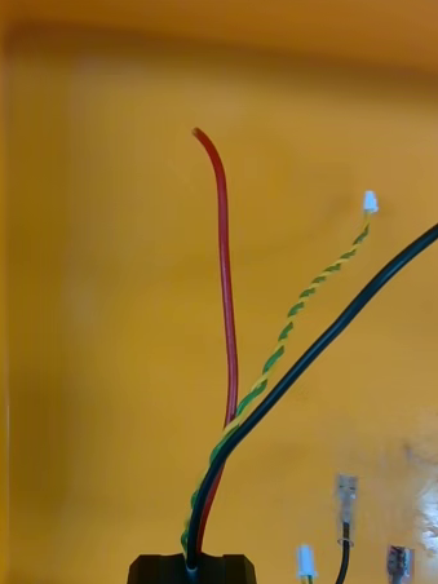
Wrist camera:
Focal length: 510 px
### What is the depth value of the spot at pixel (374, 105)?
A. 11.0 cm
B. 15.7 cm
B. 15.7 cm

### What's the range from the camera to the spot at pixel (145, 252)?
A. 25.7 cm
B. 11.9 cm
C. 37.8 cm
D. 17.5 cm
D. 17.5 cm

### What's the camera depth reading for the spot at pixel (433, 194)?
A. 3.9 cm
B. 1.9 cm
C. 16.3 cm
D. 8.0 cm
C. 16.3 cm

